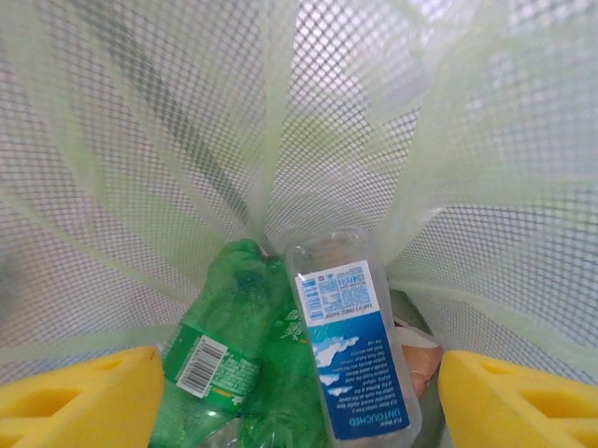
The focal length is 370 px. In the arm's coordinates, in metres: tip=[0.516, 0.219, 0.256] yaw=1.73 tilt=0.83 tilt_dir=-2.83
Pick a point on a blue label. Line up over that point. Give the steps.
Blue label: pixel (350, 345)
Where the gripper would land: (335, 373)
Error right in the picture ≈ 0.008 m
Error up in the picture ≈ 0.014 m
Picture right, in the arm's axes = (cos(yaw), sin(yaw)) = (cos(1.73), sin(1.73)) = (-0.159, 0.987)
Picture up, in the arm's axes = (-sin(yaw), cos(yaw)) = (-0.987, -0.159)
Move = error right * picture right + error up * picture up = 0.008 * (-0.159, 0.987) + 0.014 * (-0.987, -0.159) = (-0.015, 0.006) m
Goal = tip + move = (0.516, 0.219) + (-0.015, 0.006) = (0.501, 0.225) m
Distance to move = sqrt((-0.015)^2 + 0.006^2) = 0.016 m
Lined up before moving (within 0.02 m)? 0.016 < 0.02, so yes
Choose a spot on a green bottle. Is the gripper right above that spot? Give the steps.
Green bottle: pixel (229, 359)
Where the gripper would land: (335, 373)
Error right in the picture ≈ -0.064 m
Error up in the picture ≈ 0.007 m
Picture right, in the arm's axes = (cos(yaw), sin(yaw)) = (cos(1.73), sin(1.73)) = (-0.159, 0.987)
Picture up, in the arm's axes = (-sin(yaw), cos(yaw)) = (-0.987, -0.159)
Move = error right * picture right + error up * picture up = -0.064 * (-0.159, 0.987) + 0.007 * (-0.987, -0.159) = (0.003, -0.064) m
Goal = tip + move = (0.516, 0.219) + (0.003, -0.064) = (0.519, 0.155) m
Distance to move = sqrt(0.003^2 + (-0.064)^2) = 0.064 m
Lined up (within 0.02 m)? 0.064 >= 0.02, so no
